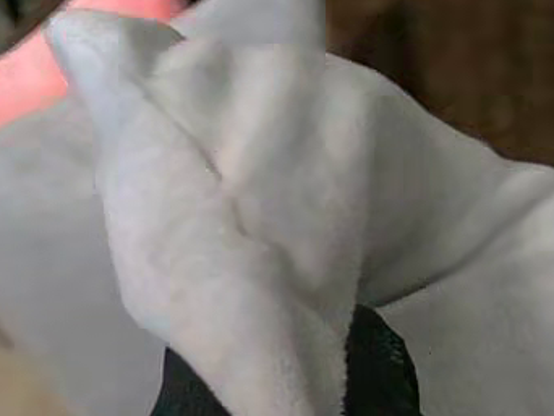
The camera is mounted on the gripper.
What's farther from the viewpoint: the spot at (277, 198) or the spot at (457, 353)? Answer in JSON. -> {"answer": "spot at (457, 353)"}
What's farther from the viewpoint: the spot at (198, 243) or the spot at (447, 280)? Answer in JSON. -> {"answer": "spot at (447, 280)"}
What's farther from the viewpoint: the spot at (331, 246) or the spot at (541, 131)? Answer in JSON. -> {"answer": "spot at (541, 131)"}
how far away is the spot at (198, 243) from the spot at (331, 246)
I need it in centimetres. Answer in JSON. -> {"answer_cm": 1.7}
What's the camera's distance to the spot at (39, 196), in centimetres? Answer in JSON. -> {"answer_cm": 35.1}
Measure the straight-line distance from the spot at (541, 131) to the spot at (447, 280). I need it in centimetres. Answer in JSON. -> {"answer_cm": 31.8}
